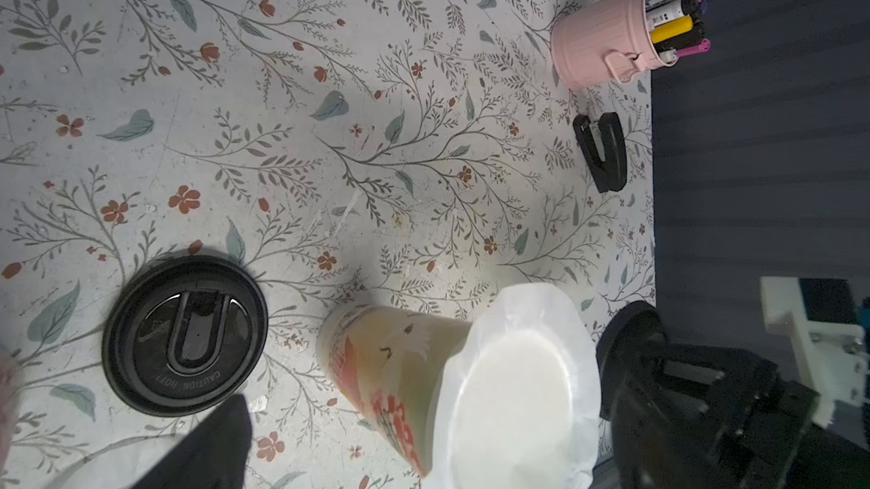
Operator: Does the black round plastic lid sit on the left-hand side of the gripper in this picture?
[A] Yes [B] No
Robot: [A]
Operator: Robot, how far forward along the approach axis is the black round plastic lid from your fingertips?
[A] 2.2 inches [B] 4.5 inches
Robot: [B]
